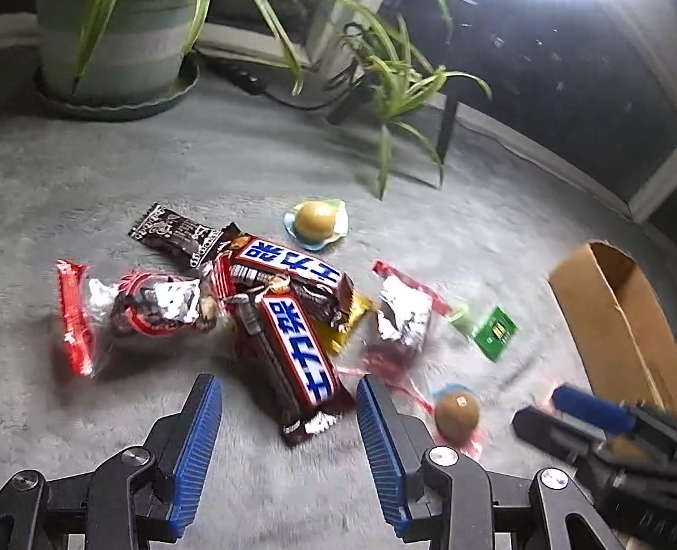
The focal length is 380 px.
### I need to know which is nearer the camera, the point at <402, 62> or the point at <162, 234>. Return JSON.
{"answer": "point at <162, 234>"}

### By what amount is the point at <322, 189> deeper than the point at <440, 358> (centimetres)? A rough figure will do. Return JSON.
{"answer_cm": 5}

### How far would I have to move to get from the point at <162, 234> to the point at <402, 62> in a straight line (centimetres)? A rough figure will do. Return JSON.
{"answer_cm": 23}

